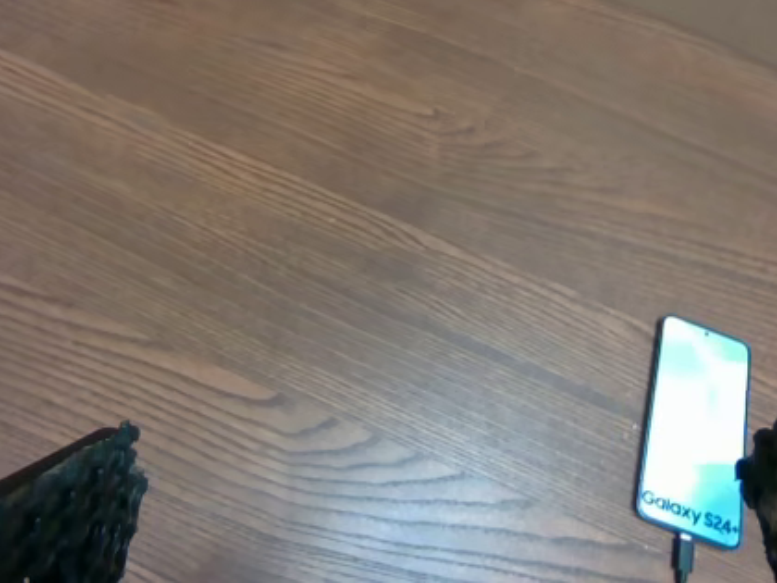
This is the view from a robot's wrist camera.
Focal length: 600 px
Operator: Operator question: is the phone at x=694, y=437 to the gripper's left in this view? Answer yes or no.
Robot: No.
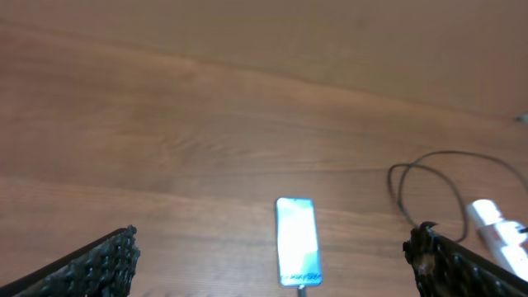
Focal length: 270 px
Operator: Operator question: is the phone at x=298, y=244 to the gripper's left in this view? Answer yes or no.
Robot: No.
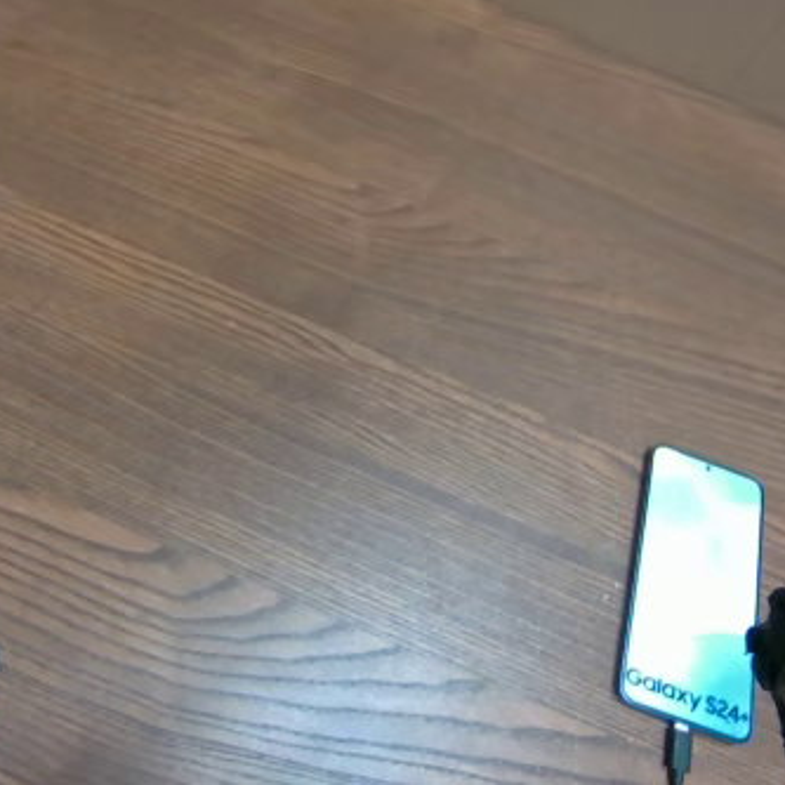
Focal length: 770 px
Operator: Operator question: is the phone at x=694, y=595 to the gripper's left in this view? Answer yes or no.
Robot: No.
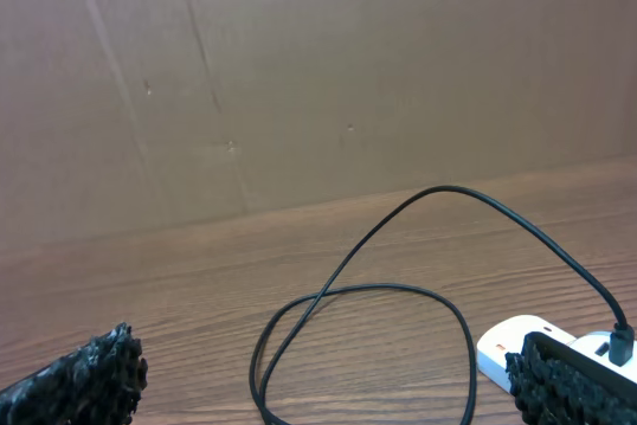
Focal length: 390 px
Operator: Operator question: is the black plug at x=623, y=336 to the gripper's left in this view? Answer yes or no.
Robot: No.
